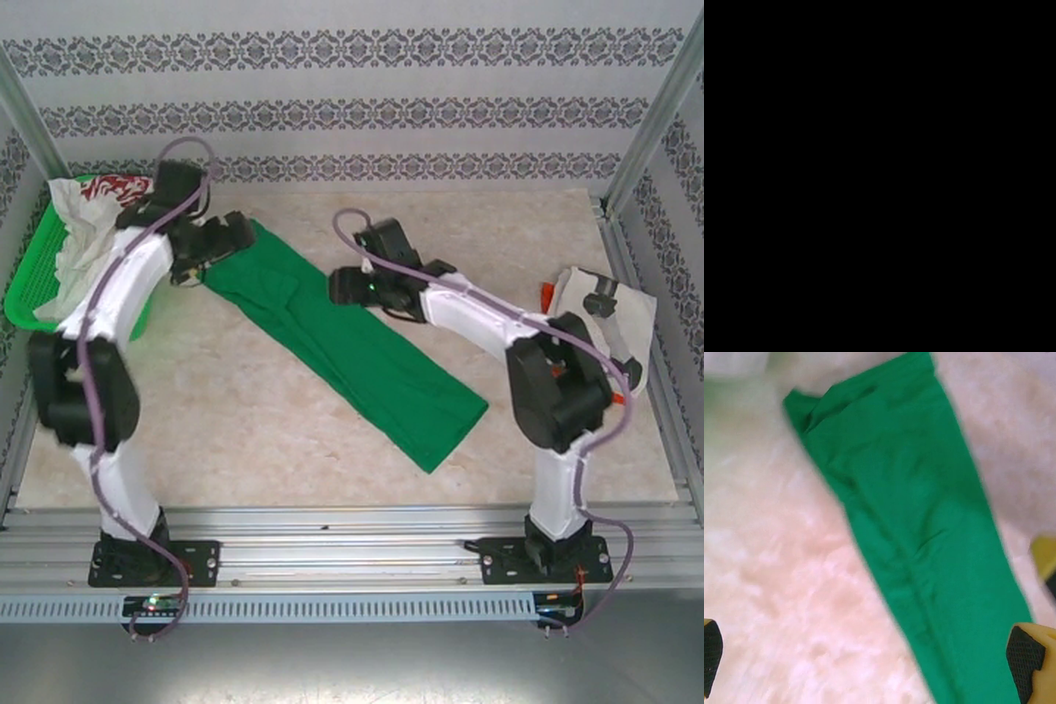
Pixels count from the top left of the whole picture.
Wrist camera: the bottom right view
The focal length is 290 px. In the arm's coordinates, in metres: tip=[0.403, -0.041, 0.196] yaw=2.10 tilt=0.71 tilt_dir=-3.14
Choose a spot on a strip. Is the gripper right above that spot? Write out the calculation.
Strip: pixel (925, 536)
Going straight down, the gripper lands at: (781, 595)
Offset right in the picture: about 0.146 m
Offset up in the picture: about 0.059 m
Picture right, in the arm's axes = (cos(yaw), sin(yaw)) = (cos(2.10), sin(2.10)) = (-0.505, 0.863)
Picture up, in the arm's axes = (-sin(yaw), cos(yaw)) = (-0.863, -0.505)
Move = offset right * picture right + offset up * picture up = 0.146 * (-0.505, 0.863) + 0.059 * (-0.863, -0.505) = (-0.125, 0.096) m
New position = tip + move = (0.403, -0.041) + (-0.125, 0.096) = (0.278, 0.055) m
Length of the move = sqrt((-0.125)^2 + 0.096^2) = 0.158 m
Lined up (within 0.02 m)? 0.158 >= 0.02, so no
